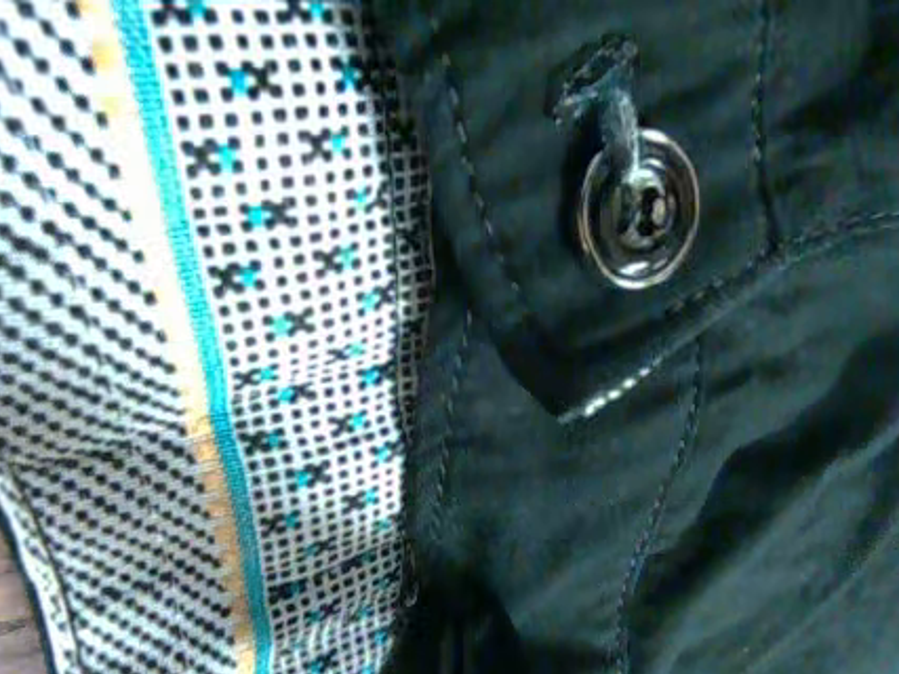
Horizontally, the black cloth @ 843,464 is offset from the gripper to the right.
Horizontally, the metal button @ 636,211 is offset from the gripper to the right.
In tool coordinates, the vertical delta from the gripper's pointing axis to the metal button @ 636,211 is 5.4 cm up.
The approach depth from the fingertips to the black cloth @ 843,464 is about 4.0 cm.
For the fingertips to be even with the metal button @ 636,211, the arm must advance 1.3 cm.
